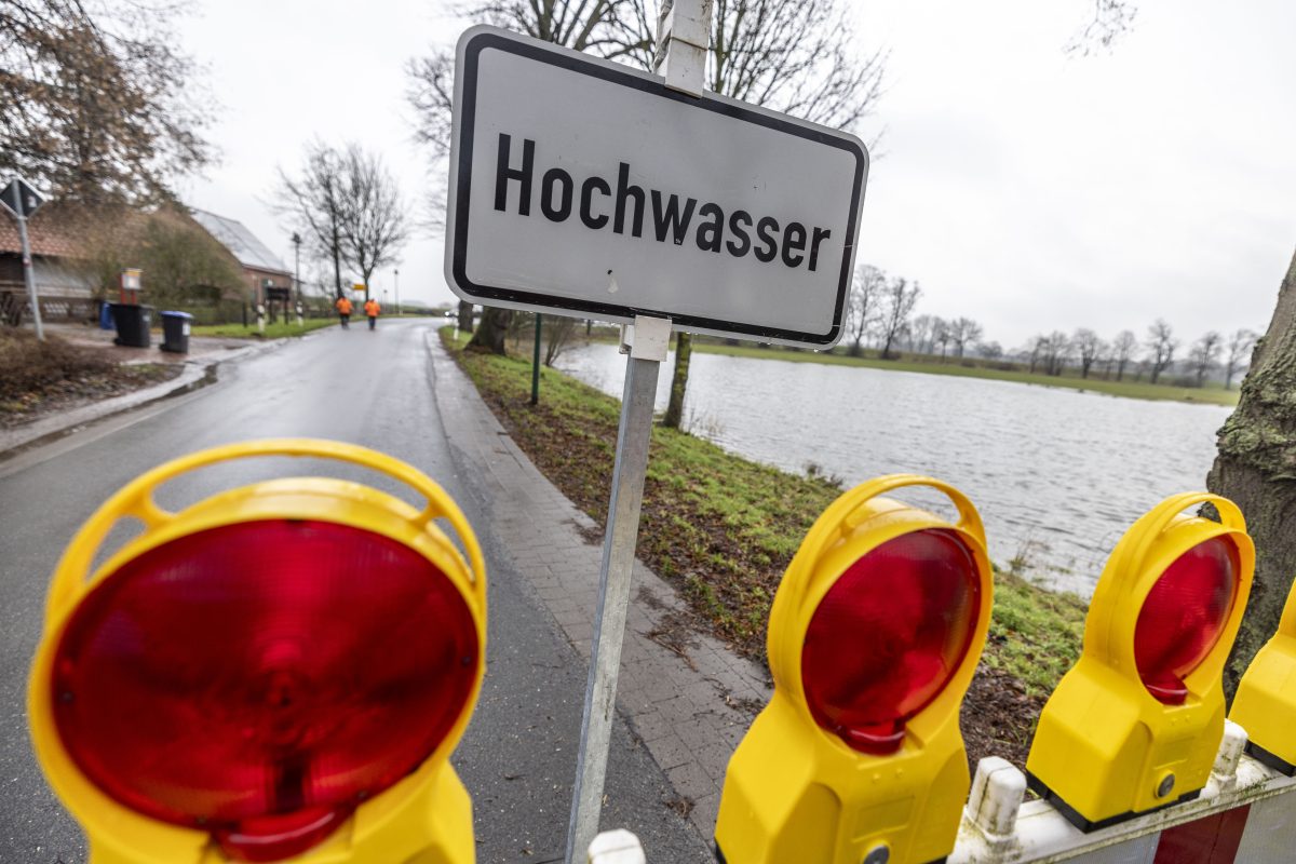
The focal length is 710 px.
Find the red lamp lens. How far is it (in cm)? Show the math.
Pixel: (889, 637)
Edge pixels: (835, 733), (952, 531)
Size in the image = sqrt((952 - 835)^2 + (733 - 531)^2) = 233 px
True size ≈ 18.4 cm
Distance = focal length * true size / size in the image = 710 * 18.4 / 233 = 56.1 cm
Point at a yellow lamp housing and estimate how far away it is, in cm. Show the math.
Pixel: (1148, 669)
Edge pixels: (1087, 829), (1216, 495)
Size in the image = sqrt((1216 - 1087)^2 + (829 - 495)^2) = 358 px
True size ≈ 31.6 cm
Distance = focal length * true size / size in the image = 710 * 31.6 / 358 = 62.7 cm
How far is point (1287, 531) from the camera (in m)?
0.873
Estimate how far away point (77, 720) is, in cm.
45.3
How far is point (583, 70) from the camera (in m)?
0.580
